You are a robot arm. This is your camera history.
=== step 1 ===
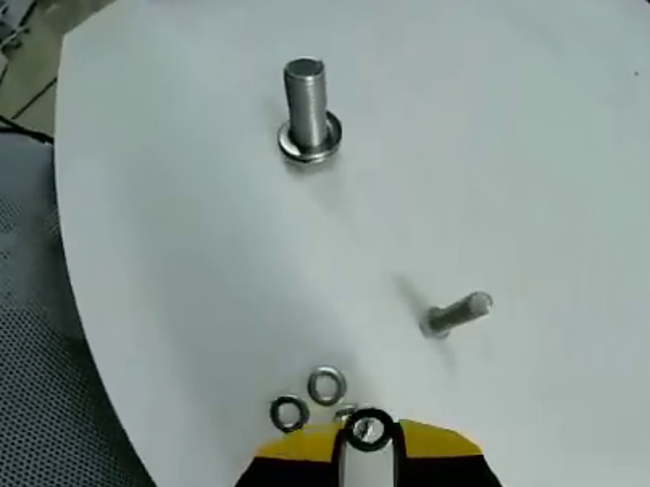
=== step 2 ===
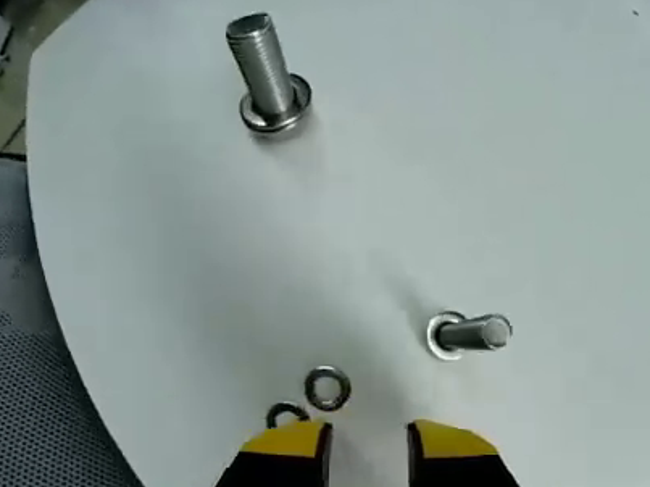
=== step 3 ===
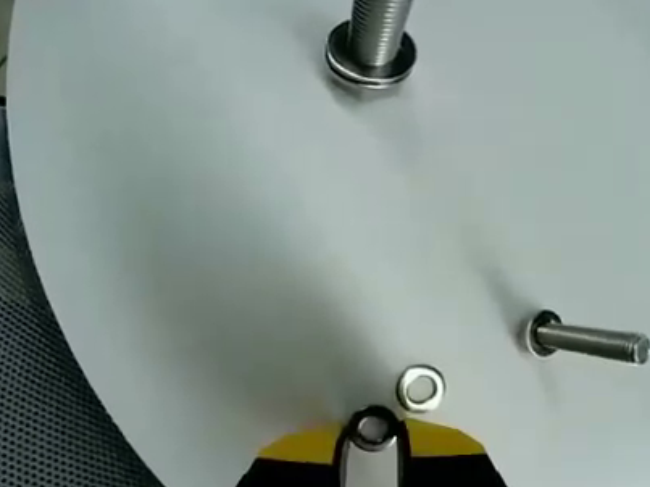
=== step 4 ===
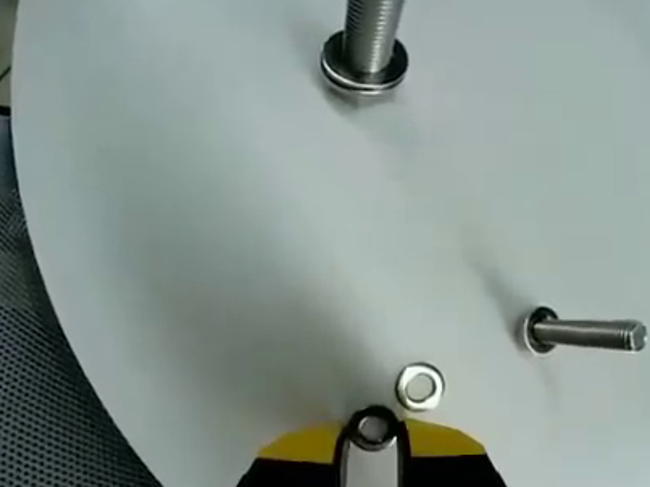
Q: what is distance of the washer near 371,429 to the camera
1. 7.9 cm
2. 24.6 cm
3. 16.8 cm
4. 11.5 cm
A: 4
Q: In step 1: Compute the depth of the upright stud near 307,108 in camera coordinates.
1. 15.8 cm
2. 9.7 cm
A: 1
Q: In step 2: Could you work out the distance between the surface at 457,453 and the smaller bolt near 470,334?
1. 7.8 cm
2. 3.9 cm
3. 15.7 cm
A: 2
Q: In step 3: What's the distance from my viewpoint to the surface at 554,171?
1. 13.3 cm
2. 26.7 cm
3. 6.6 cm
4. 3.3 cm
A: 1
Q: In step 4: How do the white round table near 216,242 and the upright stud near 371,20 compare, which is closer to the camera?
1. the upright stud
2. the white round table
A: 1
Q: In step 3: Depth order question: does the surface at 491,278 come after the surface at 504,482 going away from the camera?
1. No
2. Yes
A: 2
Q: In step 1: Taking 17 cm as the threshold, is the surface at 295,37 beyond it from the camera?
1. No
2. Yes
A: 2
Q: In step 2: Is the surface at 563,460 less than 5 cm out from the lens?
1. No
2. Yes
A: 1
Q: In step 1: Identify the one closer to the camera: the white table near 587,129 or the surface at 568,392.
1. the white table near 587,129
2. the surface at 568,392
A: 2
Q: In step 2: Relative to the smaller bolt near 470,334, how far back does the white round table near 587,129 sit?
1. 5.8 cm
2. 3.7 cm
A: 1
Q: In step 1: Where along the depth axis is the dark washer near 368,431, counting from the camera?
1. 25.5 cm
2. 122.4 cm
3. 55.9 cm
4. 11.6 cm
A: 4
